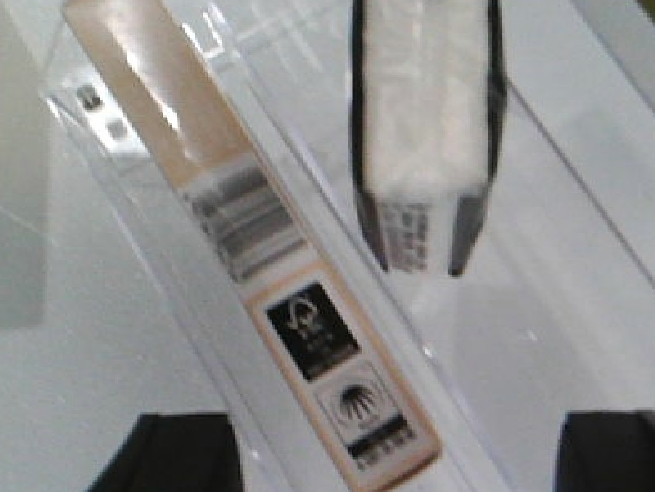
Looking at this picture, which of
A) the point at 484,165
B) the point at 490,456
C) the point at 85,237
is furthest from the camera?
the point at 85,237

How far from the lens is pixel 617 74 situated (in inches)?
12.04

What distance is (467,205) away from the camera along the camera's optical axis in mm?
152

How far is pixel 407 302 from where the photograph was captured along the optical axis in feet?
0.94

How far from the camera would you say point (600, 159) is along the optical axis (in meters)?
0.30

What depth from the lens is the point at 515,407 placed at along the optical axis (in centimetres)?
27.8

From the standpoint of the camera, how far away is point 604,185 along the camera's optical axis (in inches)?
11.64

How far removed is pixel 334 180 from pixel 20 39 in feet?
0.43

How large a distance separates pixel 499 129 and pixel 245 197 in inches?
3.10

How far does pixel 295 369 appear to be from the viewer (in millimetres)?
197

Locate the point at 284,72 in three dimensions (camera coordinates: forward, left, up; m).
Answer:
(0.305, 0.016, 0.064)

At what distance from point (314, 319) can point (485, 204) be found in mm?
60

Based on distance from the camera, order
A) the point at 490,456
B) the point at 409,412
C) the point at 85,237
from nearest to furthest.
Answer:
the point at 409,412 → the point at 490,456 → the point at 85,237

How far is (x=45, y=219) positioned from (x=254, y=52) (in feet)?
0.32

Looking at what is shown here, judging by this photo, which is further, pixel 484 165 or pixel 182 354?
pixel 182 354

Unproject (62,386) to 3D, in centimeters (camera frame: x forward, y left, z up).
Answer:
(28.8, 9.0, -4.8)

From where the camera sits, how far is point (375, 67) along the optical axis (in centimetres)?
15.0

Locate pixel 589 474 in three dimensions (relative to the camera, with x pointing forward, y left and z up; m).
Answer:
(0.098, -0.032, -0.028)

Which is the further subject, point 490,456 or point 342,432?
point 490,456

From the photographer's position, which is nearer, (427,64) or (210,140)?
(427,64)

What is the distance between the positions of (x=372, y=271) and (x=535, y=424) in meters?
0.08

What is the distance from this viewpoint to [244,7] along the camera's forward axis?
1.025 ft

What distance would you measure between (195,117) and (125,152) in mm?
99
